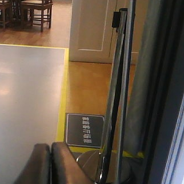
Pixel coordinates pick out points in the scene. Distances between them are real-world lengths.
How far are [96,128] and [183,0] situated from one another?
1.45m

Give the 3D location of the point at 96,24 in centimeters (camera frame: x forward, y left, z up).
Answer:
(332.9, -4.7, 78.2)

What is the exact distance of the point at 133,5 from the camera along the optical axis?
975mm

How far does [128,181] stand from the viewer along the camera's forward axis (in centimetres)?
149.1

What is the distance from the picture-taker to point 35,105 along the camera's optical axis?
7.338 feet

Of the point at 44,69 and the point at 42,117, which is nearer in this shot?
the point at 42,117

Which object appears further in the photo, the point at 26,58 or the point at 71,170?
the point at 26,58

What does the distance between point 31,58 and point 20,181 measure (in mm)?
3419

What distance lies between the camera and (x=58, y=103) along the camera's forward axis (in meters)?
2.30

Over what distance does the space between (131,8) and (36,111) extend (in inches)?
53.66

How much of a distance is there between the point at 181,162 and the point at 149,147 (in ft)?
0.26

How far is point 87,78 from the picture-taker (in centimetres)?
291.2

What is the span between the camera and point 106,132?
1.45 meters

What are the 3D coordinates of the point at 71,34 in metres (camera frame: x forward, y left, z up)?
(3.362, 0.240, 0.692)

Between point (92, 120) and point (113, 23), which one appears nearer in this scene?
point (113, 23)

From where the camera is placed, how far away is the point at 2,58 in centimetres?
328.3

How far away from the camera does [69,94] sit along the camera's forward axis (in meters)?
2.50

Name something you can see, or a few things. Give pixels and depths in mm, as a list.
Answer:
- small sign (83, 130): 1951 mm
